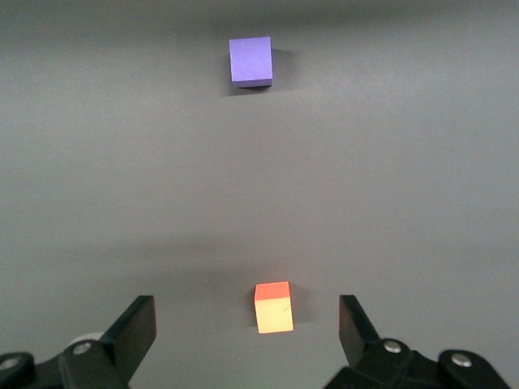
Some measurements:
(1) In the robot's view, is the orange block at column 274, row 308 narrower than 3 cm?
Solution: no
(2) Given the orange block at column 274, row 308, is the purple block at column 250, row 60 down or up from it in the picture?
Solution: up
